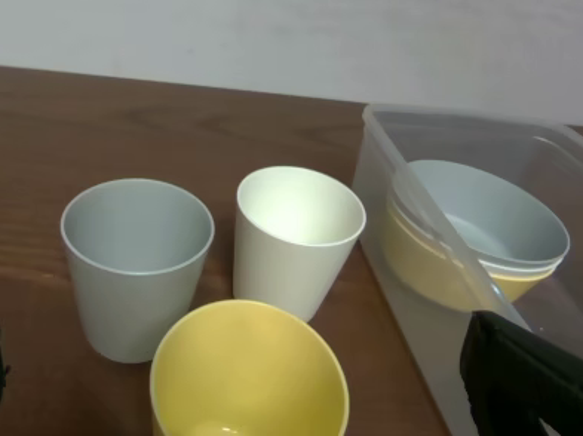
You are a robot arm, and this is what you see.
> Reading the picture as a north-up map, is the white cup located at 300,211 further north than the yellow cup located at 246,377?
yes
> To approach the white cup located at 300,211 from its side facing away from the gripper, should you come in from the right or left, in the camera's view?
right
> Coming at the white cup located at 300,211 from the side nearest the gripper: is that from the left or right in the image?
left
